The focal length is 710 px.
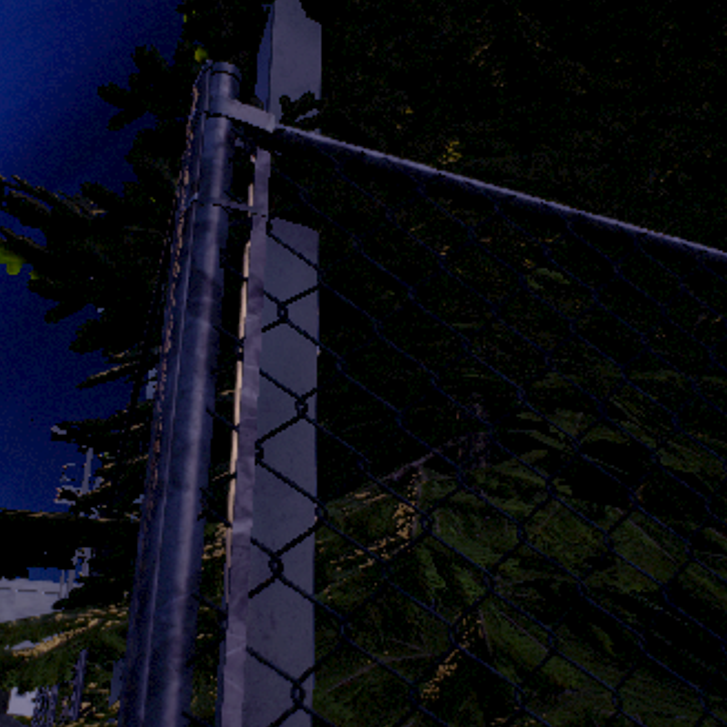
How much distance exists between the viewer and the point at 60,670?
252cm

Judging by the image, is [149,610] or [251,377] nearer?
[149,610]

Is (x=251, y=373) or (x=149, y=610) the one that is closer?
(x=149, y=610)

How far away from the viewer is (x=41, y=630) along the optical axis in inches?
113

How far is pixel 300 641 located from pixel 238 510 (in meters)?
0.86

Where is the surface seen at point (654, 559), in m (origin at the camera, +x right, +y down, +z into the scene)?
(1.04, 0.74, 2.76)

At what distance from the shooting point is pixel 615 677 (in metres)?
2.98

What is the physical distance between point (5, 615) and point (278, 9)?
56.2 m

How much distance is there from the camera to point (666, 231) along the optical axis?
10.1ft

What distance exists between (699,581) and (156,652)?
237 cm

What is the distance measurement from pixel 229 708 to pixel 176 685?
0.20 ft

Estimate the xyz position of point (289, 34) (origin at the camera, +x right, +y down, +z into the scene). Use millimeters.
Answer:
(-269, -1080, 2399)

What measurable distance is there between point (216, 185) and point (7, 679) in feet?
7.61

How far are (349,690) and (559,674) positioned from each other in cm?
78

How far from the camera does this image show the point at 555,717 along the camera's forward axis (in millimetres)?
2338

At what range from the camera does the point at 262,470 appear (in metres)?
1.69

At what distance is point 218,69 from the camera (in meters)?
1.11

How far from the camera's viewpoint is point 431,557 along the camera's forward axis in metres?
2.57

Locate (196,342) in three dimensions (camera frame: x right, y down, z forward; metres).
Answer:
(-0.22, -0.02, 0.90)

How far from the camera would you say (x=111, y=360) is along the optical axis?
3004mm
